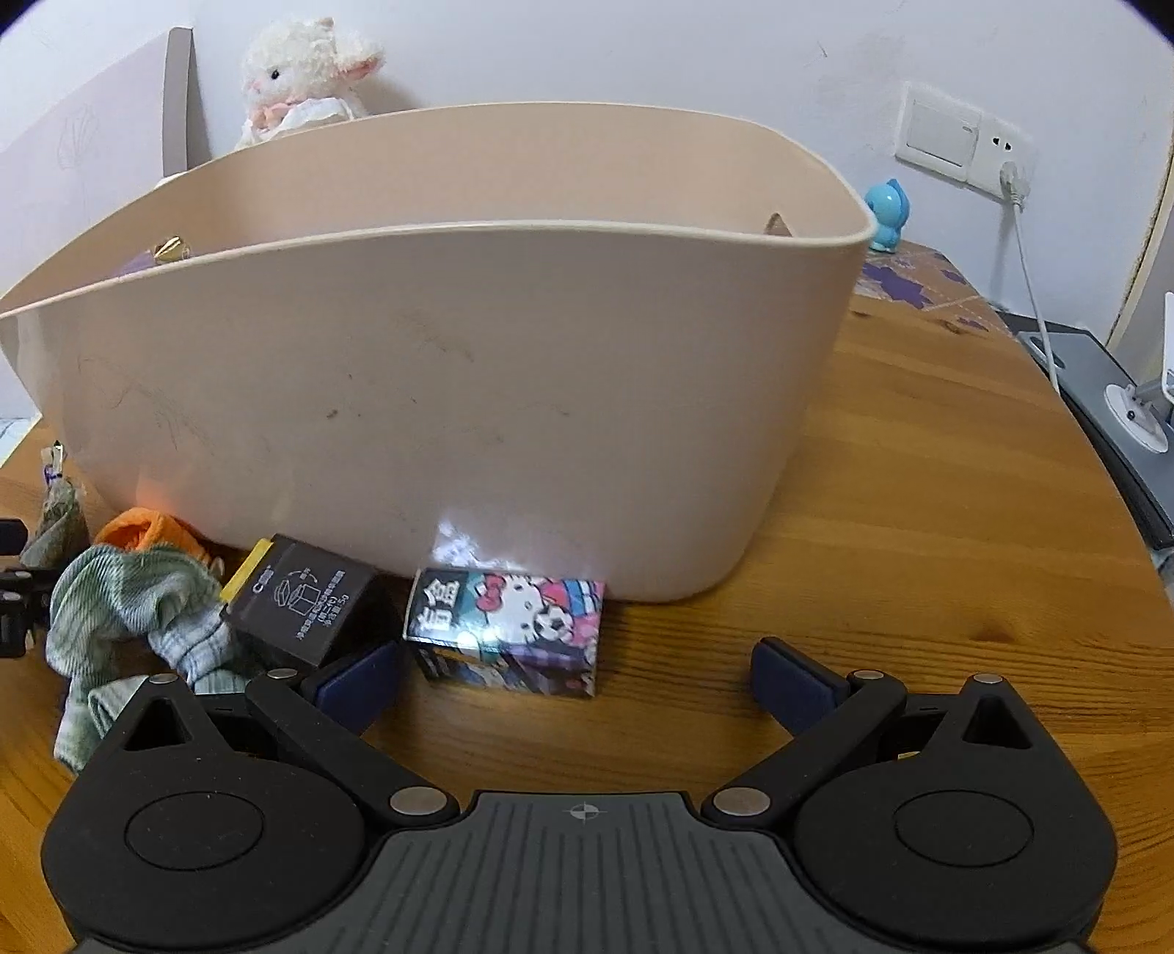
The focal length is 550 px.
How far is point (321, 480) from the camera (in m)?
0.121
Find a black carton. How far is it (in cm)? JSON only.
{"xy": [304, 601], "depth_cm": 12.9}
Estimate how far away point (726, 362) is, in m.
0.088
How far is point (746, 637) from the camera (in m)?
0.160
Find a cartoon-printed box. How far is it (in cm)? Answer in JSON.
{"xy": [507, 630], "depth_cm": 13.5}
